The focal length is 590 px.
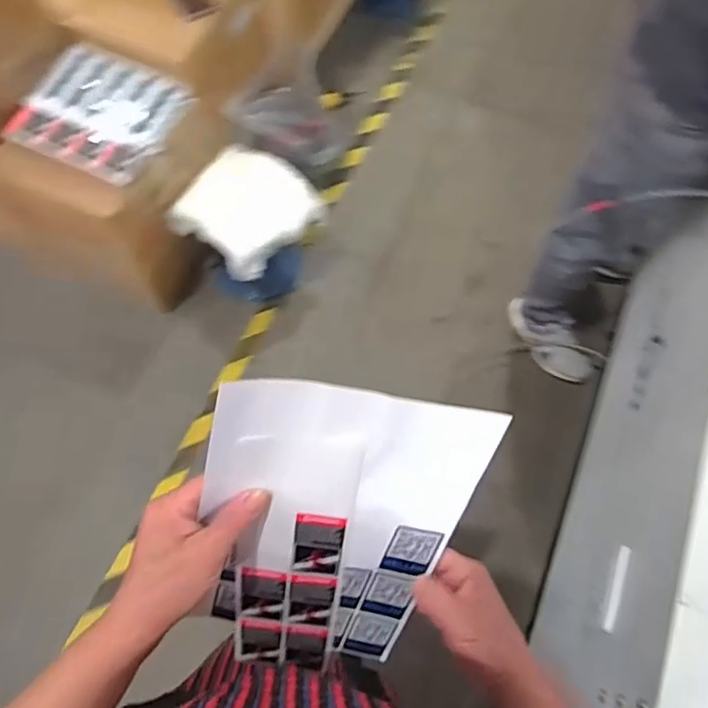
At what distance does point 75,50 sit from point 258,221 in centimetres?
55.3

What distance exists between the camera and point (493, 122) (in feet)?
6.874

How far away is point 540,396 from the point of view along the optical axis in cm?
147.1

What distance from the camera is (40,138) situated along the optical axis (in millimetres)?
1242

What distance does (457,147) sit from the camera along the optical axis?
81.31 inches

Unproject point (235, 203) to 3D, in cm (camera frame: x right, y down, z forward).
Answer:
(-28.2, -36.0, 140.2)

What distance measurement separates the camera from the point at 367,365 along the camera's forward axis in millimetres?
1826

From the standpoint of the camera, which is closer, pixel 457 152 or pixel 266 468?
pixel 266 468

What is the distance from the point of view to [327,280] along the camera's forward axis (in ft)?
5.866

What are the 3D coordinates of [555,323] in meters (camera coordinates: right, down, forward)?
(0.512, -0.078, 1.496)

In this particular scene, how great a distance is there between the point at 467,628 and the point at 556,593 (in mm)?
686

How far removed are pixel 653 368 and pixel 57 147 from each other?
127.4cm

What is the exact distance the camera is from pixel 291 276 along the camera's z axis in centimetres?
163.2

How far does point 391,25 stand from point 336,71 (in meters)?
0.311

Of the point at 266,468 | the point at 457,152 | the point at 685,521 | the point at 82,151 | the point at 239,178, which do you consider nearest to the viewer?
the point at 266,468

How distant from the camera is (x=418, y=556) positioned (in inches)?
16.62

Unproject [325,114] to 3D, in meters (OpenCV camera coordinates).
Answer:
(-0.081, -0.672, 1.652)

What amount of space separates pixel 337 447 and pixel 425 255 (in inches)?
58.34

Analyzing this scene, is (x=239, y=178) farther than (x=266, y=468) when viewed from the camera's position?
Yes

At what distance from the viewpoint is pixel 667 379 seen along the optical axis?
0.969m

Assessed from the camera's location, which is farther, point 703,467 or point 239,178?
point 239,178

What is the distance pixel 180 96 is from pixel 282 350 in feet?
2.092

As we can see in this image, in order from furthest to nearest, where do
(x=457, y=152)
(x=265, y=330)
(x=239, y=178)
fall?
(x=457, y=152), (x=265, y=330), (x=239, y=178)
